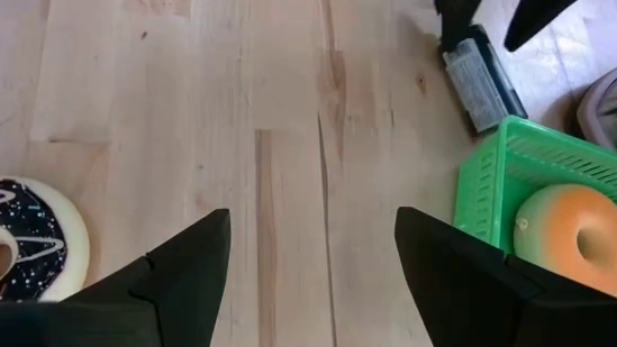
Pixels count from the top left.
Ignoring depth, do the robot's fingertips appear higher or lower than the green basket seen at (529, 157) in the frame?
lower

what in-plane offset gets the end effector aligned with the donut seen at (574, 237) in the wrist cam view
17.5 cm to the right, 7.0 cm down

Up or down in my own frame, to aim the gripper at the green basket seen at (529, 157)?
down

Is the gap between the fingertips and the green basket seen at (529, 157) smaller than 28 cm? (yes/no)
yes

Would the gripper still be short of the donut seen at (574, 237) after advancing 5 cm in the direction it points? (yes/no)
yes

